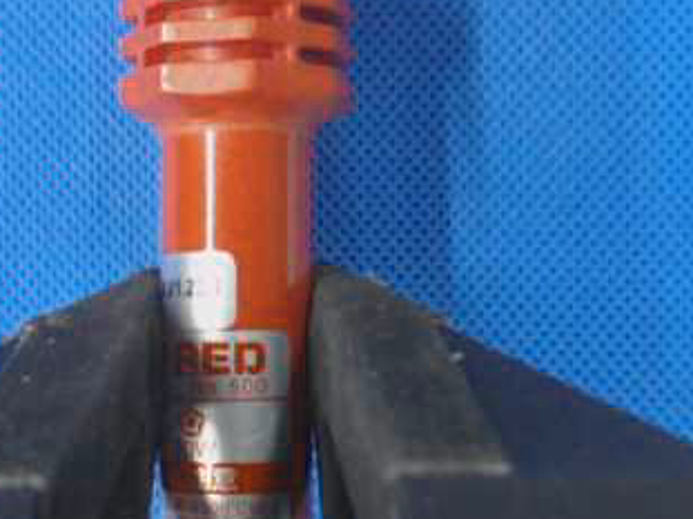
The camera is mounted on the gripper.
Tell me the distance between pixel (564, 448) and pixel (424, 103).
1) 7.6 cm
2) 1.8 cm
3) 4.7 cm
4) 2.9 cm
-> 1
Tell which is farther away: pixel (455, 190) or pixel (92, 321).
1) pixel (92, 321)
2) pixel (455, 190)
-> 2
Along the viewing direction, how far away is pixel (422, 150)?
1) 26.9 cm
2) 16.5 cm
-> 2
